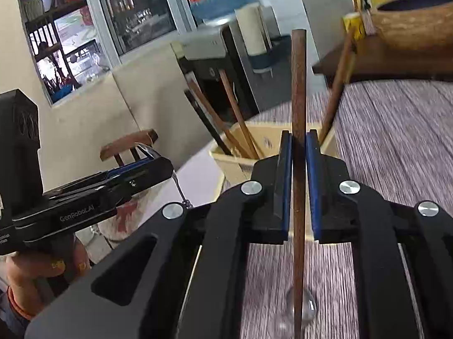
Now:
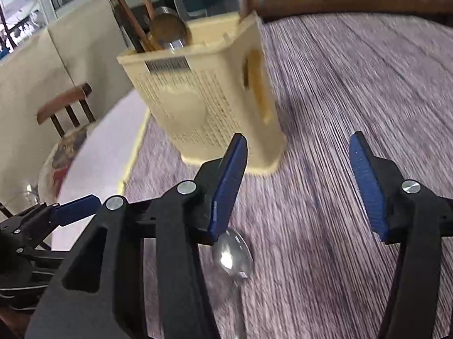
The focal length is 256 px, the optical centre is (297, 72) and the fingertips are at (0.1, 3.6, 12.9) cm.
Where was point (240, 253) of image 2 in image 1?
[309, 305]
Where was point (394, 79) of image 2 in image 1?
[445, 158]
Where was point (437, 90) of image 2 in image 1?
out of view
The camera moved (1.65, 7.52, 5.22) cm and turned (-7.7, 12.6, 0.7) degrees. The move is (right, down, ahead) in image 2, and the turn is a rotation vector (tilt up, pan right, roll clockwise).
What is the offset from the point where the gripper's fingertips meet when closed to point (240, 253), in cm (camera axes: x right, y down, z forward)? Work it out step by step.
Same point in image 1: (309, 305)
Lens distortion: too large to triangulate
Depth: about 17.0 cm
Right of the camera: about -4.7 cm
Down from the camera: about 15.1 cm
From the fingertips = (right, down, depth) - fingertips = (-4.7, 15.1, 17.0) - (0.1, 3.6, 12.9) = (-4.8, 11.5, 4.1) cm
Is that point where the fingertips would close? no
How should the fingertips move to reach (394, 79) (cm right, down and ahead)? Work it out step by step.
Same point in image 1: (445, 158)
Lens distortion: too large to triangulate
Depth: about 35.3 cm
Right of the camera: about 14.1 cm
Down from the camera: about 1.0 cm
From the fingertips = (right, down, depth) - fingertips = (14.1, 1.0, 35.3) - (0.1, 3.6, 12.9) = (14.0, -2.6, 22.4) cm
Is that point where the fingertips would close? no
